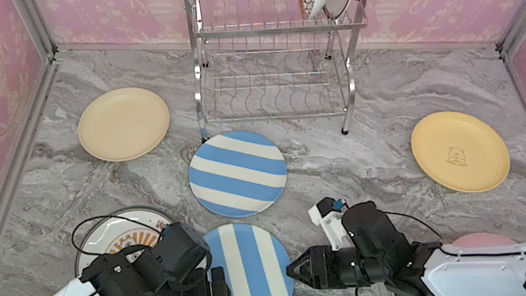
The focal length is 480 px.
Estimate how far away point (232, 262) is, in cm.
88.5
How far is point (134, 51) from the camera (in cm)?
123.9
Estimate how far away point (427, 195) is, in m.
0.973
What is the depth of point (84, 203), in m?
0.964
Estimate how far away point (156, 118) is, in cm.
107.9
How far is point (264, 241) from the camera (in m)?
0.911
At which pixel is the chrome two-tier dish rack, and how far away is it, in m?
(256, 54), 1.219 m
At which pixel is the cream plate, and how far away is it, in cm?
(116, 126), 107.1 cm
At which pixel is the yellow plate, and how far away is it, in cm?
(457, 151), 103.2 cm
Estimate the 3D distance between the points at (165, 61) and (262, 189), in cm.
44.0
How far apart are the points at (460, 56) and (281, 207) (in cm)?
63.4
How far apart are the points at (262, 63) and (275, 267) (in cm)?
51.8
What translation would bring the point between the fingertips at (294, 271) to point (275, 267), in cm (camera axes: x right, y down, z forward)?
-3.3, -0.2, 1.3
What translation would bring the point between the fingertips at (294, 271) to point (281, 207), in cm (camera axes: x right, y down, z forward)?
-1.7, -9.0, 9.5
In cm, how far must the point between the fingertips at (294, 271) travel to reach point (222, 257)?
13.4
